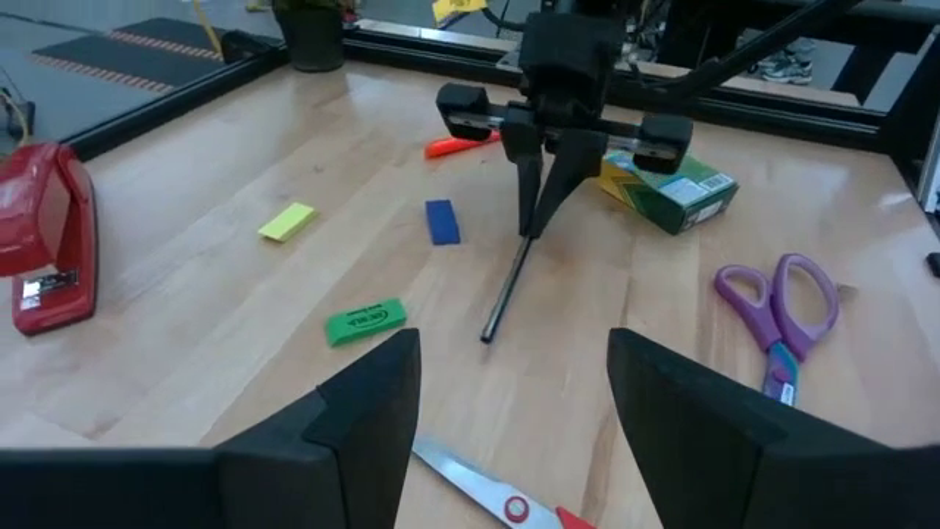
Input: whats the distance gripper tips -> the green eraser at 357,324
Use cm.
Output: The green eraser at 357,324 lies roughly 19.9 cm from the fingertips.
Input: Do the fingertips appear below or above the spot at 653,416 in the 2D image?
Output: In the 2D image, the fingertips are above the spot at 653,416.
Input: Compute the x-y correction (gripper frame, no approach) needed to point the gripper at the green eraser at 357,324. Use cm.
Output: The sideways and vertical offset from the gripper's axis to the green eraser at 357,324 is 8.2 cm left and 7.6 cm down.
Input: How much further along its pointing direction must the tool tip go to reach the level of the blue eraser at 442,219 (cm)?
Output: The along-axis distance from the fingertips to the blue eraser at 442,219 works out to 26.9 cm.
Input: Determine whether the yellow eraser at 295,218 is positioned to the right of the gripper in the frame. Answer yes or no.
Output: No
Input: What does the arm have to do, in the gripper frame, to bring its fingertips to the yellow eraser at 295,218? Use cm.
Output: The fingertips will meet the yellow eraser at 295,218 after a gripper-frame move of 14.9 cm left, 3.4 cm down and 26.3 cm forward.
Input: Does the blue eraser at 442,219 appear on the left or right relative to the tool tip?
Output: With the gripper as reference, the blue eraser at 442,219 sits to the left.
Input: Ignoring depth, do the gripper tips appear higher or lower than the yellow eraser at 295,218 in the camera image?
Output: The gripper tips are lower in the camera image.
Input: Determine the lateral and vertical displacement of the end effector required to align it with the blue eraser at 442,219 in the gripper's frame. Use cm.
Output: The alignment correction needed for the blue eraser at 442,219 in the tool frame is 3.5 cm left and 3.6 cm down.
